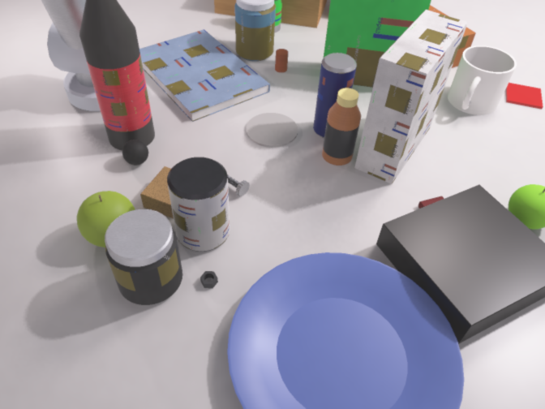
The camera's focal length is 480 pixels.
Prompt: How far off is the tile seen at (524, 96) from whoever took this picture? Report lengths in mm. Tell me briefly.
Response: The depth is 903 millimeters.

Prompt: Determine the distance from the tile seen at (524, 96) to the coaster seen at (272, 130). Report lengths in mm. Tell me briefly.
Response: roughly 488 millimeters

Prompt: How far does the cylinder seen at (281, 60) lie from the point of view of this shot? Report lengths in mm. Tell me briefly.
Response: Estimated at 917 millimeters.

